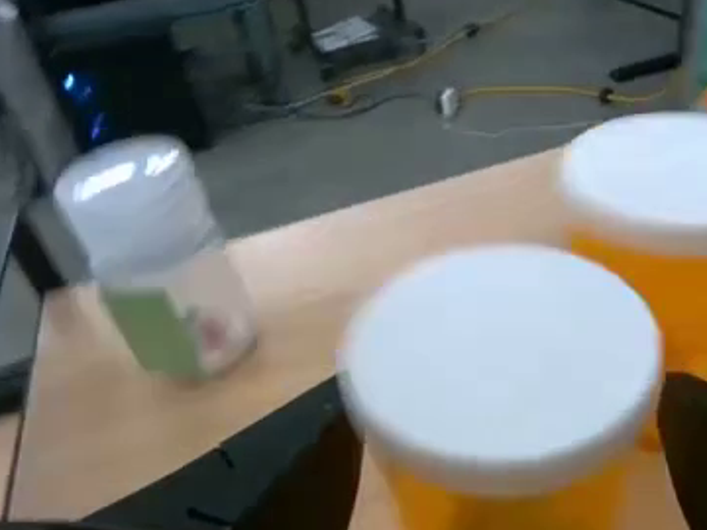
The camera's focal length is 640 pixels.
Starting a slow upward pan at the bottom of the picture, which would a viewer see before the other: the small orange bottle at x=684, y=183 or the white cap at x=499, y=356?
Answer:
the white cap
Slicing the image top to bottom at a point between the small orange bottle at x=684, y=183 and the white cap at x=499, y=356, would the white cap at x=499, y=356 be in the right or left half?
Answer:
left
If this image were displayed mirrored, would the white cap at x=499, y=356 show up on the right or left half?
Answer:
left
